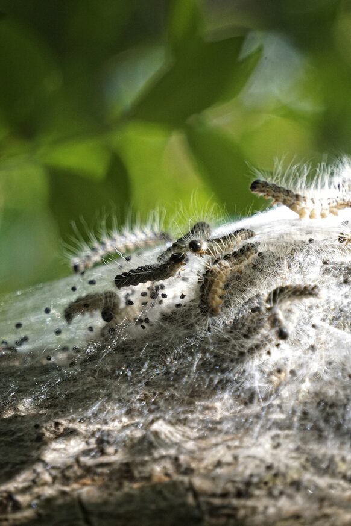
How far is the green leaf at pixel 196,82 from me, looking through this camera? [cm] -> 25.0
